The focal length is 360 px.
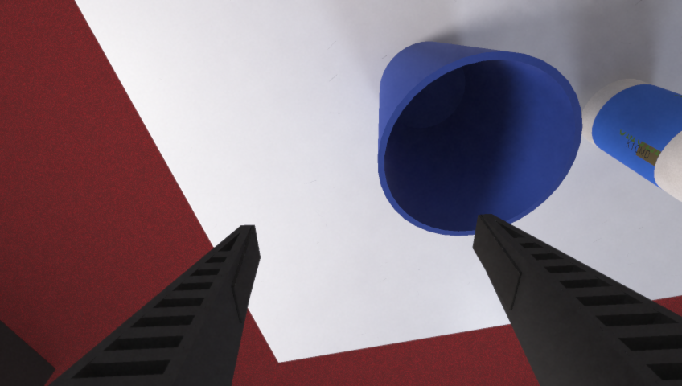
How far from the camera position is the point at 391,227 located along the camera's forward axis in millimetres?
319

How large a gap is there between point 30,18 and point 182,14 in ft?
3.861

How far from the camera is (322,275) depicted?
0.348 m

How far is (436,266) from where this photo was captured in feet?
1.131

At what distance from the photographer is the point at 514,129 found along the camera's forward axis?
19.8cm

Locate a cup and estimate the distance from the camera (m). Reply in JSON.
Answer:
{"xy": [473, 134], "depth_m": 0.231}

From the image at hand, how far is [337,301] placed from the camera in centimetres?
36.7

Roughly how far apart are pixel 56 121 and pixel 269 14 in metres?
1.310

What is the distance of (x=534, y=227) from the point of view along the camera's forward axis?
0.322 metres

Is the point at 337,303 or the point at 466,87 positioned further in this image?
the point at 337,303

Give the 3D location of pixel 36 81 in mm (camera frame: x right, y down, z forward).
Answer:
(-948, -347, 1107)

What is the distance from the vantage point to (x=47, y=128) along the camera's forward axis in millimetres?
1187

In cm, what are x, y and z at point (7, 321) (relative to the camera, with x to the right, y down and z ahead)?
(-157.8, 60.7, 168.2)

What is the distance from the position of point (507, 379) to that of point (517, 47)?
2.286 meters

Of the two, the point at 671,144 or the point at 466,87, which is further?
the point at 466,87

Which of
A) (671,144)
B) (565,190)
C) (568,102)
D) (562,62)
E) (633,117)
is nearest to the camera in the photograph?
(568,102)

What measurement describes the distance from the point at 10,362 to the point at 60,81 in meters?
1.450

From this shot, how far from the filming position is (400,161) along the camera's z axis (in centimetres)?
21.4
